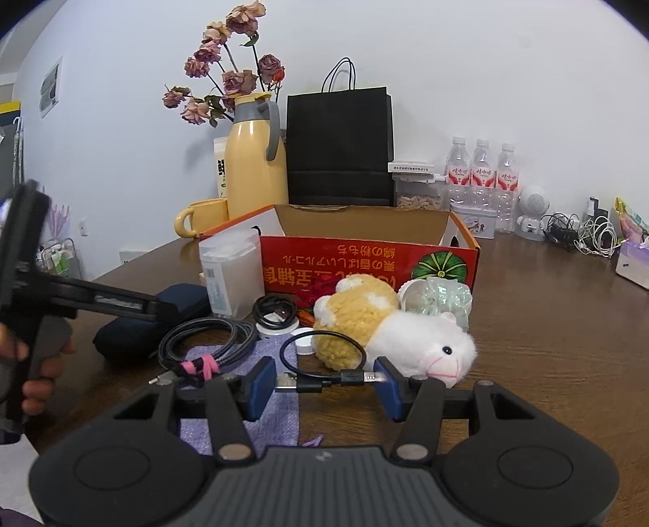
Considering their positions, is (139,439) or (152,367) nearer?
(139,439)

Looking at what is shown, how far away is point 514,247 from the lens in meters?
0.537

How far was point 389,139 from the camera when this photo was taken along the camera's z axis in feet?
1.991

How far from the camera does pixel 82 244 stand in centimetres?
131.6

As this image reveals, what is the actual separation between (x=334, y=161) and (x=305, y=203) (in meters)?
0.129

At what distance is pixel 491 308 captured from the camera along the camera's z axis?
1.020 feet

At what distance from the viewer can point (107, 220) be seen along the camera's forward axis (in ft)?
3.792

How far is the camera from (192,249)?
0.558 meters

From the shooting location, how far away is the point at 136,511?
33 mm

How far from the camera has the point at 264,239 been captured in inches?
12.74

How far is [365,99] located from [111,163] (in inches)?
45.56

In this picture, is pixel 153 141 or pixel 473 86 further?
pixel 153 141

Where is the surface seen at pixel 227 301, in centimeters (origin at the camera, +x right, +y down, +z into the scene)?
(-9.7, 0.9, 28.6)

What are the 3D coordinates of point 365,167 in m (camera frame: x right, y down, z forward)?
(0.090, -0.283, 0.640)

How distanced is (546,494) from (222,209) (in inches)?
27.47

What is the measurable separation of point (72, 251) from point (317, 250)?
1.838m

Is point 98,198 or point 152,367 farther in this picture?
point 98,198
